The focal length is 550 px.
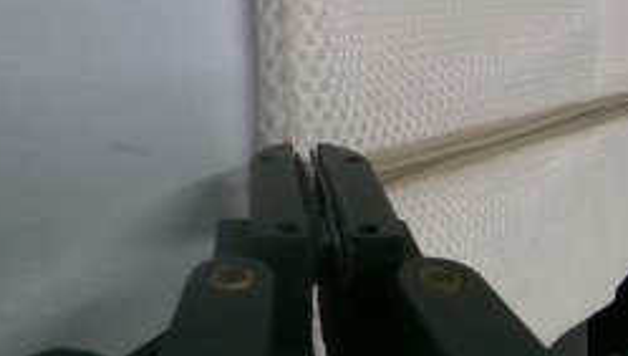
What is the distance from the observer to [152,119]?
0.119m

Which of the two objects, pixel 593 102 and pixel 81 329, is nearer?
pixel 81 329

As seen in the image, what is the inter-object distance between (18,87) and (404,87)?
120 millimetres

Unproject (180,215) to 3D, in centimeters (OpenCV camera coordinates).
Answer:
(-3.1, 0.9, 12.5)

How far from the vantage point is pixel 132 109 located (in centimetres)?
11.5

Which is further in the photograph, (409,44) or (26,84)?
(409,44)

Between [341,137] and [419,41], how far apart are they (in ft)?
0.192

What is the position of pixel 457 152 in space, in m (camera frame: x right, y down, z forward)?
(0.052, -0.009, 0.208)

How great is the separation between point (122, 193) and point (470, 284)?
7.4 centimetres

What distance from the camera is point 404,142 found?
18.1 centimetres

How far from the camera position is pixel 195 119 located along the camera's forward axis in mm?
128

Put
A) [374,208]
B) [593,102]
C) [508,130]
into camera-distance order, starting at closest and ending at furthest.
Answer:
[374,208] < [508,130] < [593,102]

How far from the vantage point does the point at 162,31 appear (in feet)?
0.394

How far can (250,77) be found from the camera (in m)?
0.124

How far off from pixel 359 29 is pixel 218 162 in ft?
0.227

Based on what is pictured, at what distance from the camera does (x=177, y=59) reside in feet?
0.405

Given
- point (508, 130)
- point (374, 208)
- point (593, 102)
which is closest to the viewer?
point (374, 208)

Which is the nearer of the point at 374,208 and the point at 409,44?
the point at 374,208

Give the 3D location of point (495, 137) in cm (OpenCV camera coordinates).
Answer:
(7.2, -1.7, 22.9)

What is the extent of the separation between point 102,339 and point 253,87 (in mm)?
63

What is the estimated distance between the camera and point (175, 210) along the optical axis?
0.124 metres

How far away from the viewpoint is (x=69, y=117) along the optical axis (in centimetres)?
10.4

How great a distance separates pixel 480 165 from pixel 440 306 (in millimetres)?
161
